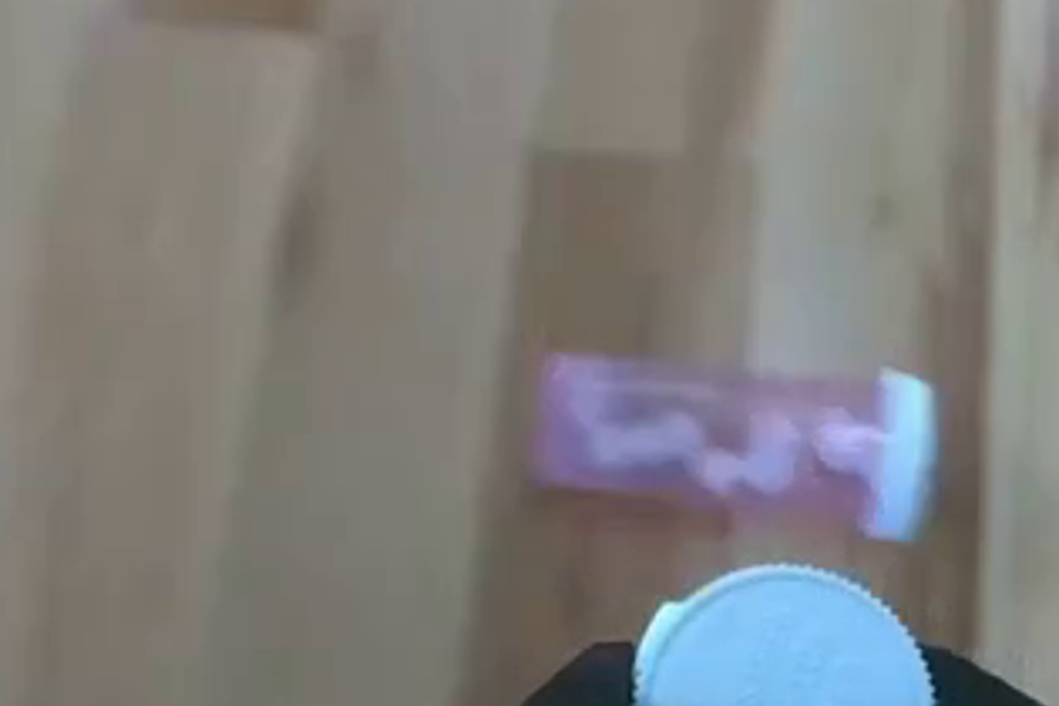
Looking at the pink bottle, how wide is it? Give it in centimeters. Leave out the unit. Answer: 2.4
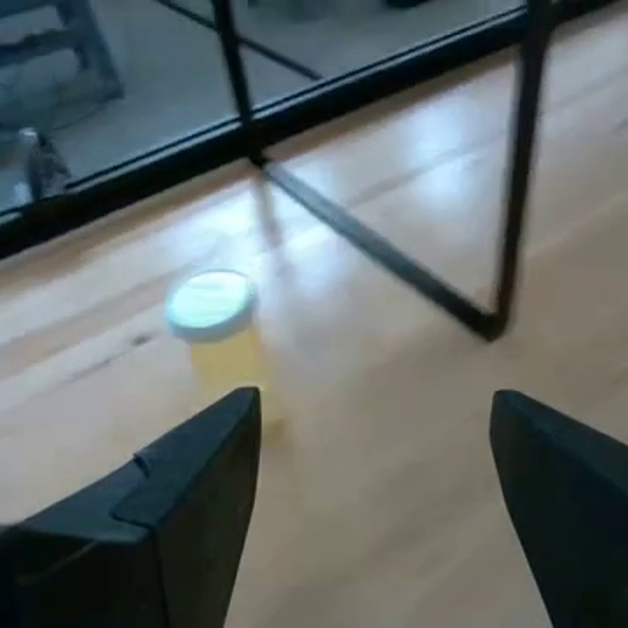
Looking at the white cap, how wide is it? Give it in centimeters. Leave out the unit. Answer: 2.7
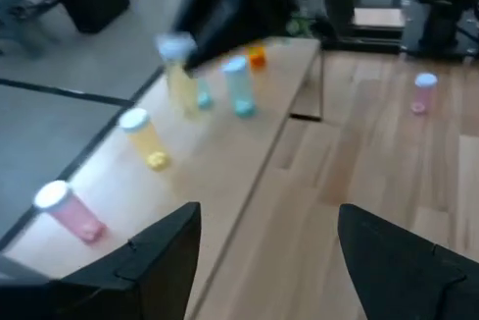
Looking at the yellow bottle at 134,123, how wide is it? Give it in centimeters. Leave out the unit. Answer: 2.5
